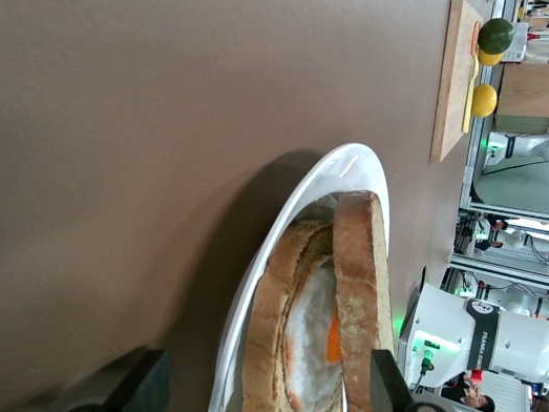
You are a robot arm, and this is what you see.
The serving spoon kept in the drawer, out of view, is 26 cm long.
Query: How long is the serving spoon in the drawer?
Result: The serving spoon in the drawer is 26 cm long.
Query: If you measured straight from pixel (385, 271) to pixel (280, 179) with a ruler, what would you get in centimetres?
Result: 7.9
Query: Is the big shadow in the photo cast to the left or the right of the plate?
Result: To the left
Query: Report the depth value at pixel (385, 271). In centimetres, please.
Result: 22.6
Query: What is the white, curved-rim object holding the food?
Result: A plate
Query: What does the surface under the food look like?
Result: A plain brownish tabletop
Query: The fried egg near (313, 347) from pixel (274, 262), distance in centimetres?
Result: 4.7
